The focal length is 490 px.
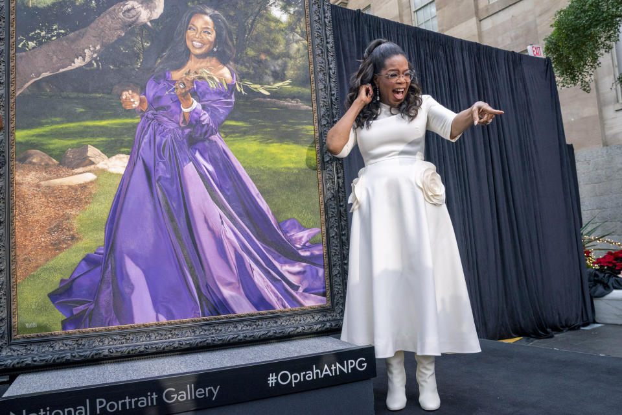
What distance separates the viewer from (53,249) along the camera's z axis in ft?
7.70

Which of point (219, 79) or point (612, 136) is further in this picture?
point (612, 136)

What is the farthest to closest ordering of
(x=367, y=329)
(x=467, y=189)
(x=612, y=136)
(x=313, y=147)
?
(x=612, y=136) → (x=467, y=189) → (x=313, y=147) → (x=367, y=329)

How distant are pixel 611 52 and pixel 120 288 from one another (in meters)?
10.4

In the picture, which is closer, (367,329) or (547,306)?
(367,329)

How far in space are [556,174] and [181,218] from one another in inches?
183

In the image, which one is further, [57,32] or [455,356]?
[455,356]

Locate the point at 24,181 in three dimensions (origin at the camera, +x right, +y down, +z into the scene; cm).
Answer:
(-139, -12, 237)

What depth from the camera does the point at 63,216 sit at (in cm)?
239

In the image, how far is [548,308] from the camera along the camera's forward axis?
17.1 feet

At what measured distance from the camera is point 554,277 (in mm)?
5281

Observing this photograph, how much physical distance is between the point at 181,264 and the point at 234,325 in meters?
0.44

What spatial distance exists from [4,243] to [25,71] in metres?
0.86

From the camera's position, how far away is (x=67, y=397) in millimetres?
1721

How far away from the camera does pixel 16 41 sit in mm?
2438

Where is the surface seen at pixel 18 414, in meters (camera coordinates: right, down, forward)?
(-1.00, 0.71, 1.66)

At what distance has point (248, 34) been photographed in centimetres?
288

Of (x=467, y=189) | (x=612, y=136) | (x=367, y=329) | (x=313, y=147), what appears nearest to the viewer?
(x=367, y=329)

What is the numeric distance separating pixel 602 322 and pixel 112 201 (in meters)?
5.76

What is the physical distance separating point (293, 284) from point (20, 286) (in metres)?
1.37

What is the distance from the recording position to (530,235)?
520 cm

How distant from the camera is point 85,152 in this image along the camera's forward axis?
2455 millimetres

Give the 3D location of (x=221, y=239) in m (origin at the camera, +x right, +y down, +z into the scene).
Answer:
(-0.49, 0.18, 2.66)
